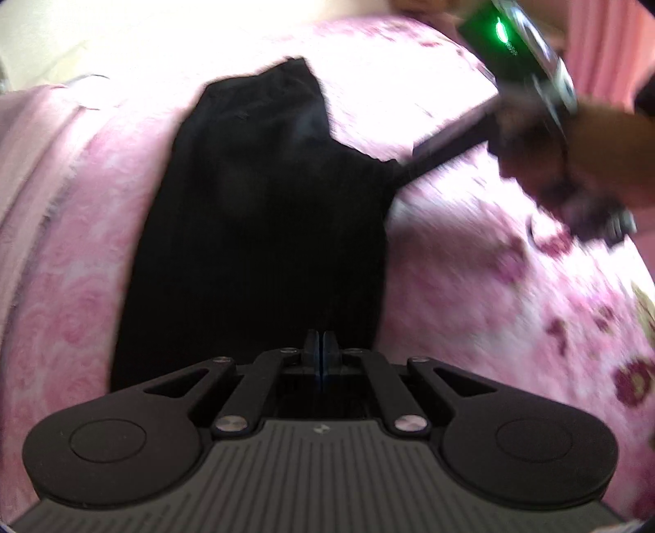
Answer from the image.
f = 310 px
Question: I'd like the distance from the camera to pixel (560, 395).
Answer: 5.4 inches.

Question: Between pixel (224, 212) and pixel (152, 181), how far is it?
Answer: 6.1 inches.

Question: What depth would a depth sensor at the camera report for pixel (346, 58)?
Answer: 16.2 inches.

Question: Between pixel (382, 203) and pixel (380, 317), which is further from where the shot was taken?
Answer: Pixel (382, 203).

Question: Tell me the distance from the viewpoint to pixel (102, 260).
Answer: 11.4 inches.

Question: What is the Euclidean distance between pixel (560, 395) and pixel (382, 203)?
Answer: 8.0 inches.

